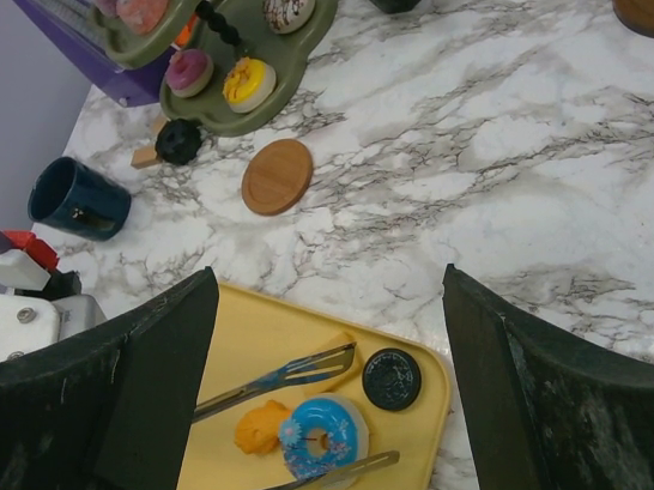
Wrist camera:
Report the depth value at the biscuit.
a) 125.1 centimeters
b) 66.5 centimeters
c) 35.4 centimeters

c

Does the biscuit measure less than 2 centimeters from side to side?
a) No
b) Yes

a

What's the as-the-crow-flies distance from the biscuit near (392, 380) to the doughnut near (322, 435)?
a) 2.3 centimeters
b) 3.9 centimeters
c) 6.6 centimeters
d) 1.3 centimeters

c

